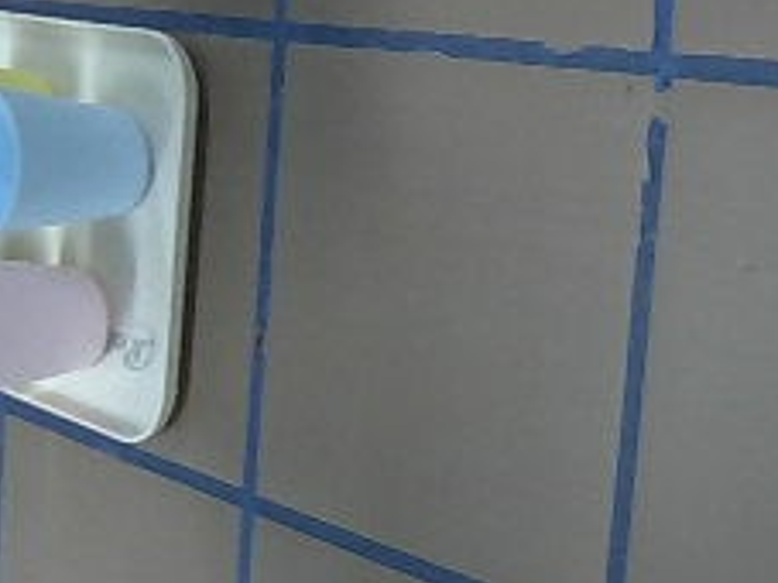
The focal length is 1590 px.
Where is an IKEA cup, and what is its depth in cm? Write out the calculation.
Location: (32, 162)
Edge pixels: (46, 97), (46, 224)
Size in the image = 224 - 97 = 127 px
Real size ~ 6.5 cm
Depth = focal length * real size / size in the image = 1590 * 6.5 / 127 = 81.4 cm
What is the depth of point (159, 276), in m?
0.848
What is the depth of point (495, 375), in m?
0.695
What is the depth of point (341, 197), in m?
0.759
